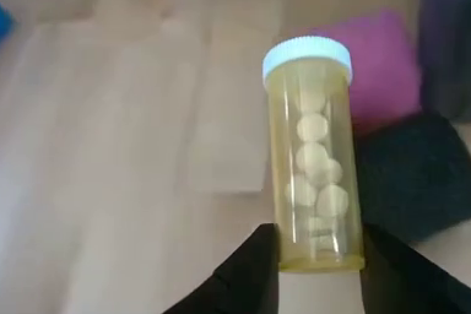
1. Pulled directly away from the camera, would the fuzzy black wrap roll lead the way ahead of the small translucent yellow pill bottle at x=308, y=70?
yes
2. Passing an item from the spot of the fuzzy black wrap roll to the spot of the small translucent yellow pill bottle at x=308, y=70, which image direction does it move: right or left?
left
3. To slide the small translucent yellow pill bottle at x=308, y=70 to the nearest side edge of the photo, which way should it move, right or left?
right
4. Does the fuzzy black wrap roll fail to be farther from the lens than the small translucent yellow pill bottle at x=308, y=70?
no
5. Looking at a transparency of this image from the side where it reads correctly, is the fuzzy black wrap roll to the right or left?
right
